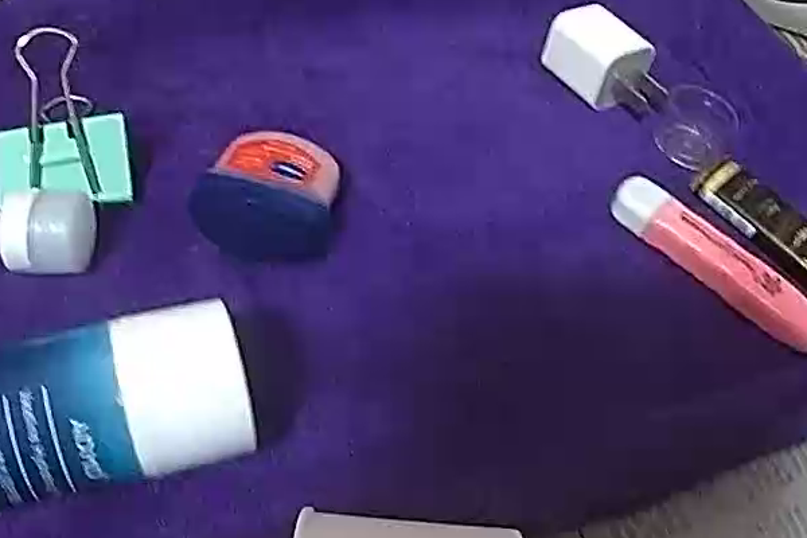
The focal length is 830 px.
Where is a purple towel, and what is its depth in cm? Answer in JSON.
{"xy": [478, 307], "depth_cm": 22.7}
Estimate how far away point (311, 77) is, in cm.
27.3
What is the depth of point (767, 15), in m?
0.34
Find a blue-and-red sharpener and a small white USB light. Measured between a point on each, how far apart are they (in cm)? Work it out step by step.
Blue-and-red sharpener: pixel (269, 193), depth ≈ 21.3 cm
Small white USB light: pixel (41, 236), depth ≈ 19.8 cm
Difference in the image plane ≈ 6.0 cm
Depth difference = 21.3 − 19.8 = 1.5 cm
Distance = √(difference in the image plane² + depth difference²) = √(6.0² + 1.5²) = 6.2 cm
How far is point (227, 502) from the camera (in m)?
0.19
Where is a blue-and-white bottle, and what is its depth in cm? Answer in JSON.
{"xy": [81, 408], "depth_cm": 15.9}
